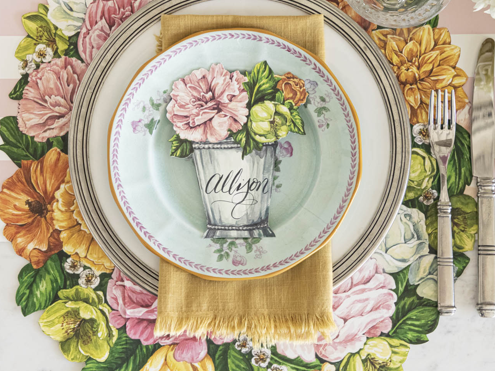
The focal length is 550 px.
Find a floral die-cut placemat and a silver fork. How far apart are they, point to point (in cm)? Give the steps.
Floral die-cut placemat: pixel (124, 306), depth: about 48.4 cm
Silver fork: pixel (443, 204), depth: about 47.5 cm
Difference in the image plane: about 29.3 cm
Depth difference = 48.4 - 47.5 = 0.9 cm
Distance = sqrt(difference in the image plane^2 + depth difference^2) = sqrt(29.3^2 + 0.9^2) = 29.3 cm
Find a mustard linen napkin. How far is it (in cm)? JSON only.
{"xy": [249, 297], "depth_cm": 45.9}
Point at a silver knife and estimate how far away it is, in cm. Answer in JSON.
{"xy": [484, 182], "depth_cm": 47.7}
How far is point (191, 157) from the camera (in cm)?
47.0
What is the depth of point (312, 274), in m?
0.454
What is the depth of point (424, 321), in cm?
48.6
